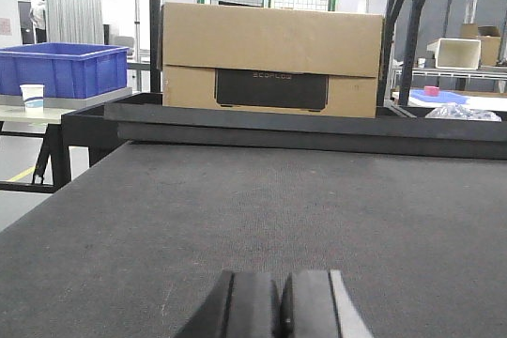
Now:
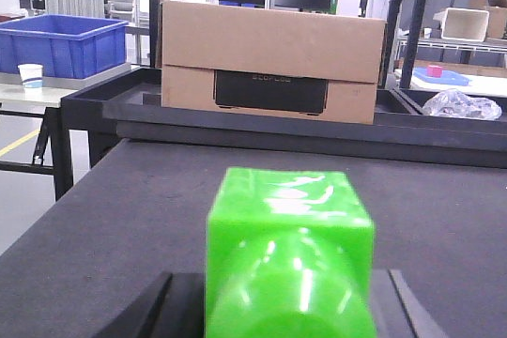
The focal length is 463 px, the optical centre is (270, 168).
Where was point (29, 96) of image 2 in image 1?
[30, 114]
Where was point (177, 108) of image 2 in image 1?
[179, 107]
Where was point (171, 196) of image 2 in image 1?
[173, 183]
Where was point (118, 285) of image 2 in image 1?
[120, 251]
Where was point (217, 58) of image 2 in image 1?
[217, 56]
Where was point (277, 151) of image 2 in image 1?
[280, 149]
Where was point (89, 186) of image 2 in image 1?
[89, 177]
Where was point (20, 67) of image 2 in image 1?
[22, 86]
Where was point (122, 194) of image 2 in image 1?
[124, 183]
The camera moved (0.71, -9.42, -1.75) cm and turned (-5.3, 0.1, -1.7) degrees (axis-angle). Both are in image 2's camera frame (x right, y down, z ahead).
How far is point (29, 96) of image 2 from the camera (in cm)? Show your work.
Same point in image 1: (30, 114)
Lens distortion: small
Corrected for the turn = (30, 114) rotated by (5.3, -0.1, 1.7) degrees = (27, 63)
Disparity in y = 63 - 96 = -33 px
Pixels from centre = 63 - 168 = -105 px
Depth = (focal length · move down - pixels from centre · move ahead) / disparity = (463 · (-9.42) - (-105) · (-1.75)) / (-33) = (-4361.46 - 183.75) / (-33) = -4545.21 / (-33) = 137.7 cm
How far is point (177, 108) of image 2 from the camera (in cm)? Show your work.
Same point in image 1: (179, 107)
Lens distortion: small
Corrected for the turn = (179, 107) rotated by (5.3, -0.1, 1.7) degrees = (179, 60)
Disparity in y = 60 - 108 = -48 px
Pixels from centre = 60 - 168 = -108 px
Depth = (focal length · move down - pixels from centre · move ahead) / disparity = (463 · (-9.42) - (-108) · (-1.75)) / (-48) = (-4361.46 - 189) / (-48) = -4550.46 / (-48) = 94.8 cm
